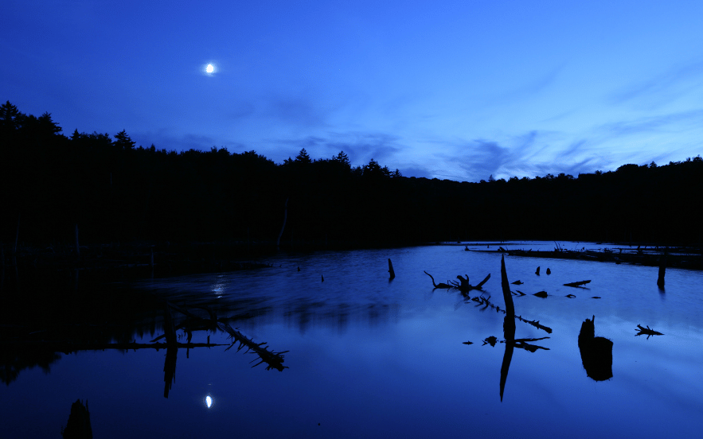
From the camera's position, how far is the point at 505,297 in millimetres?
14044

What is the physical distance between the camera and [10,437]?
7.28 meters

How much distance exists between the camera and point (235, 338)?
13.5m

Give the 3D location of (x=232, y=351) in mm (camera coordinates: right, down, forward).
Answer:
(-3748, 4188, 12451)

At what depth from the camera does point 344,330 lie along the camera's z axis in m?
16.1

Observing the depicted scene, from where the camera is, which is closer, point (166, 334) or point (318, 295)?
point (166, 334)

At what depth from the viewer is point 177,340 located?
13.4 meters

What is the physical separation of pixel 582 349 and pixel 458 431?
6.66 metres

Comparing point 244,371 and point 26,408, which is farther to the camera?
point 244,371

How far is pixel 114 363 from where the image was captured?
11.3 m

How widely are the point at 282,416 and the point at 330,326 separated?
8.45 m

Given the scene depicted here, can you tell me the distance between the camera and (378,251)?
7338 cm

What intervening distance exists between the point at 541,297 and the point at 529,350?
41.1 ft

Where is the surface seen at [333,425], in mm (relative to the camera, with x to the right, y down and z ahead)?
(-356, 4154, 7909)

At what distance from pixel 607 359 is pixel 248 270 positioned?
32803mm

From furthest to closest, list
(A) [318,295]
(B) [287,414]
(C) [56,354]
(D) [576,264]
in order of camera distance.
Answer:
(D) [576,264] > (A) [318,295] > (C) [56,354] > (B) [287,414]

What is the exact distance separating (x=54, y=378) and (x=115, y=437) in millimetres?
4235

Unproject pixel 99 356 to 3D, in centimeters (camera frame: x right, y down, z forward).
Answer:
(-751, 413, 1173)

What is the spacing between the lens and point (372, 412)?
8508mm

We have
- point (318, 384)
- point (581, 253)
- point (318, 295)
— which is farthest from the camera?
point (581, 253)

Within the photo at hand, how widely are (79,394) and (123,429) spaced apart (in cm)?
241

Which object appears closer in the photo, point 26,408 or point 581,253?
point 26,408

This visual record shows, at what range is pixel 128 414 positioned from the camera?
8.24 metres
